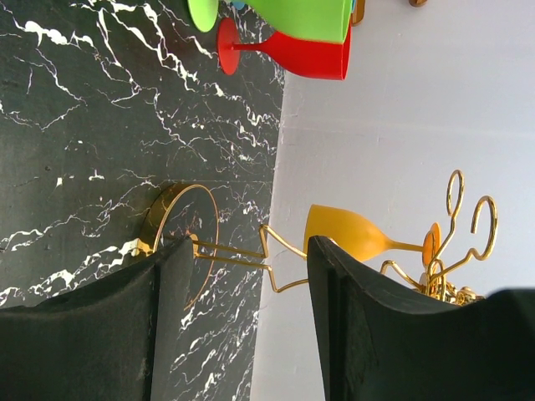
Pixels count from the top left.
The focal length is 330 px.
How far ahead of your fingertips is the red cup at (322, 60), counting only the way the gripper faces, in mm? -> Approximately 311 mm
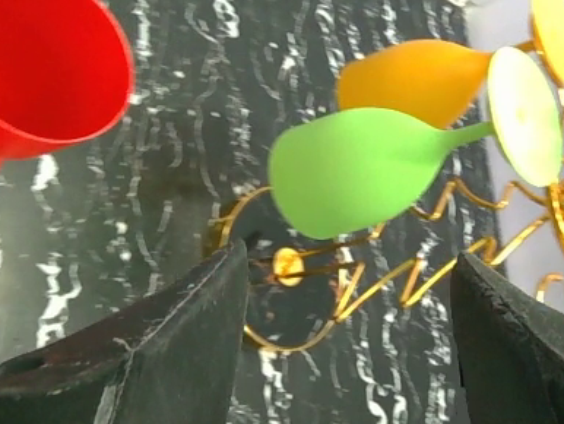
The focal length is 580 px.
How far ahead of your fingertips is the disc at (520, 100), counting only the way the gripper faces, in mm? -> Approximately 144 mm
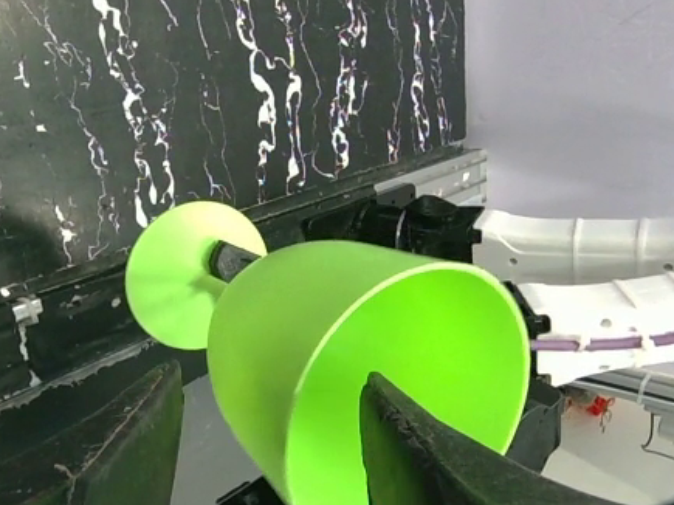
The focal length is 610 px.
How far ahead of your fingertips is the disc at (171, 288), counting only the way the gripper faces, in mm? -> Approximately 110 mm
